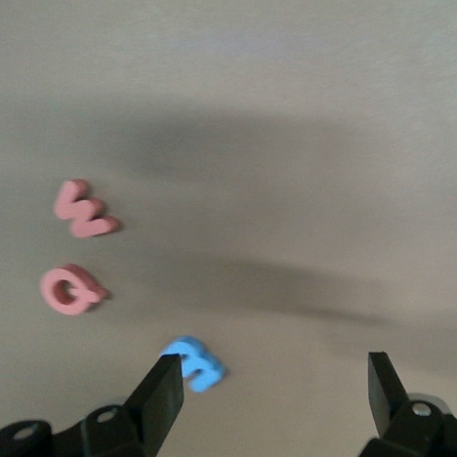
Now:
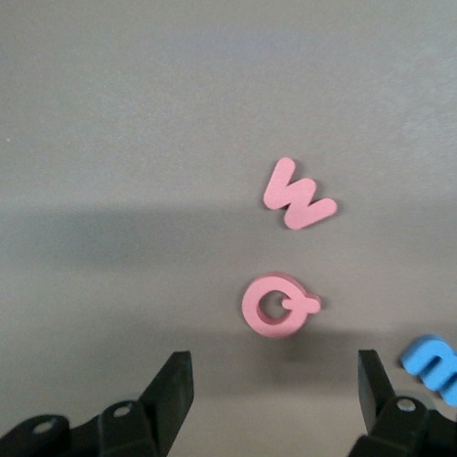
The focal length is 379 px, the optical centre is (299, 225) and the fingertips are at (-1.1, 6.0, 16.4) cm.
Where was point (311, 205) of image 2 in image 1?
[91, 221]
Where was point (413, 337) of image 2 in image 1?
[172, 335]
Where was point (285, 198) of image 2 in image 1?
[69, 213]
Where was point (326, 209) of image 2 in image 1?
[104, 226]
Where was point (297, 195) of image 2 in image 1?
[79, 212]
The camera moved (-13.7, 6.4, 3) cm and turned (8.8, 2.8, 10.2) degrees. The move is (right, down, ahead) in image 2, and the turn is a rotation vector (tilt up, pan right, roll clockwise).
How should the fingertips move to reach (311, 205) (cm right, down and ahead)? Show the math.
Same point in image 1: (91, 221)
Lens distortion: small
With the camera's turn undone = (91, 221) rotated by (-8.8, -2.8, -10.2) degrees = (70, 321)
Shift in x = 70 - 311 = -241 px
Pixels from centre = 70 - 299 = -229 px
Depth = (focal length × move right - pixels from centre × move ahead) / shift = (379 × (-13.7) - (-229) × 3) / (-241) = (-5192.3 - (-687)) / (-241) = -4505.3 / (-241) = 18.7 cm
Right of the camera = (x - centre x) × depth / focal length = (311 - 299) × 18.7 / 379 = 0.6 cm
Down from the camera = (y - centre y) × depth / focal length = (205 - 225) × 18.7 / 379 = -1.0 cm
Offset = (right, down, depth) - fingertips = (0.6, -1.0, 18.7) - (-1.1, 6.0, 16.4) = (1.7, -7.0, 2.3) cm
Between the fingers? no
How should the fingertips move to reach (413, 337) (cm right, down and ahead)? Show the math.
Same point in image 1: (172, 335)
Lens distortion: small
With the camera's turn undone = (172, 335) rotated by (-8.8, -2.8, -10.2) degrees = (171, 429)
Shift in x = 171 - 413 = -242 px
Pixels from centre = 171 - 299 = -128 px
Depth = (focal length × move right - pixels from centre × move ahead) / shift = (379 × (-13.7) - (-128) × 3) / (-242) = (-5192.3 - (-384)) / (-242) = -4808.3 / (-242) = 19.9 cm
Right of the camera = (x - centre x) × depth / focal length = (413 - 299) × 19.9 / 379 = 6.0 cm
Down from the camera = (y - centre y) × depth / focal length = (337 - 225) × 19.9 / 379 = 5.9 cm
Offset = (right, down, depth) - fingertips = (6.0, 5.9, 19.9) - (-1.1, 6.0, 16.4) = (7.1, -0.1, 3.5) cm
Between the fingers? no
